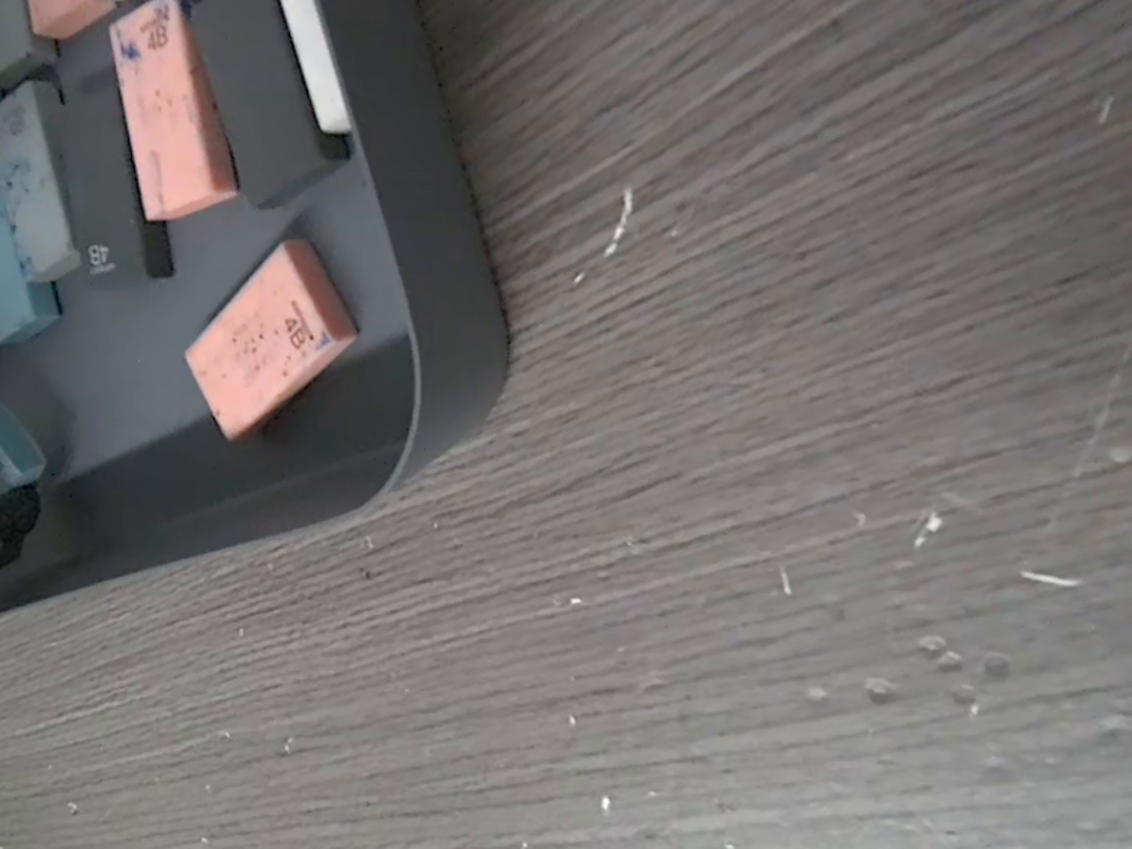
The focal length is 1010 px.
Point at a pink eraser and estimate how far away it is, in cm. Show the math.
Location: (286, 331)
Edge pixels: (231, 300), (306, 384)
Apparent size = √((306 − 231)² + (384 − 300)²) = 113 px
Actual size ≈ 2.7 cm
Distance = focal length × actual size / apparent size = 1010 × 2.7 / 113 = 24.1 cm
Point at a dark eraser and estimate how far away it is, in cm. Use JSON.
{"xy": [275, 135], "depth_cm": 22.7}
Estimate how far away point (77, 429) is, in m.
0.306
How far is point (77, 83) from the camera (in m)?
0.275
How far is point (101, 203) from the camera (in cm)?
26.4
